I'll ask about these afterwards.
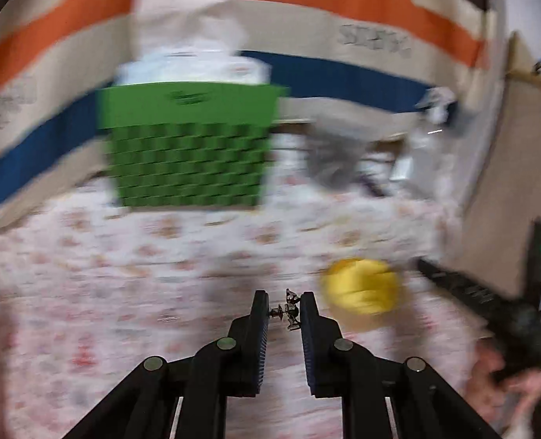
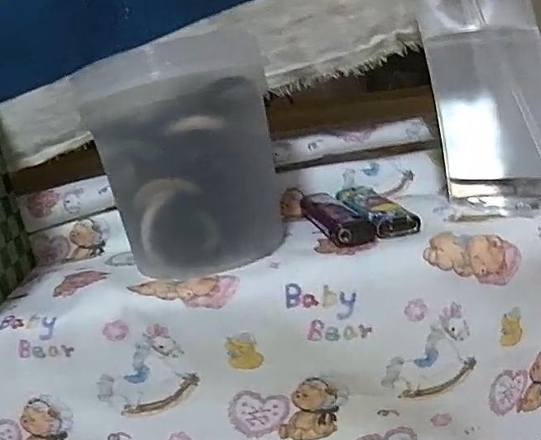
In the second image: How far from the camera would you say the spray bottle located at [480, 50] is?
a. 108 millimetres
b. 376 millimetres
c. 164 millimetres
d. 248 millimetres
d. 248 millimetres
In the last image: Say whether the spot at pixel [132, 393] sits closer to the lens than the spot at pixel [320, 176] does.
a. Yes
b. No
a. Yes
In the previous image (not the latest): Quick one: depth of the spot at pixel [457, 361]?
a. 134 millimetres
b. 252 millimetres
b. 252 millimetres
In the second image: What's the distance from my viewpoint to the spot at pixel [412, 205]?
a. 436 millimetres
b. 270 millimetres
b. 270 millimetres
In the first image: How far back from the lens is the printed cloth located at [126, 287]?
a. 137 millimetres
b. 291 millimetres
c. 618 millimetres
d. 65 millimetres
b. 291 millimetres
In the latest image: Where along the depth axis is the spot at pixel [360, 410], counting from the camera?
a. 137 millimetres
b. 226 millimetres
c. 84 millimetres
b. 226 millimetres
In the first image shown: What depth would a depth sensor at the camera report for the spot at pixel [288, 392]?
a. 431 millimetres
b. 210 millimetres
b. 210 millimetres
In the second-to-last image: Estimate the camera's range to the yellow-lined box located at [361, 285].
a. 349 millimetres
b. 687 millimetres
a. 349 millimetres
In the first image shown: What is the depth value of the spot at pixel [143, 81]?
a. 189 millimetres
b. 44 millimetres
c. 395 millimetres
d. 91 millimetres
a. 189 millimetres
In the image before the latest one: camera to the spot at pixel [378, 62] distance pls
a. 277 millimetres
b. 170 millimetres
a. 277 millimetres
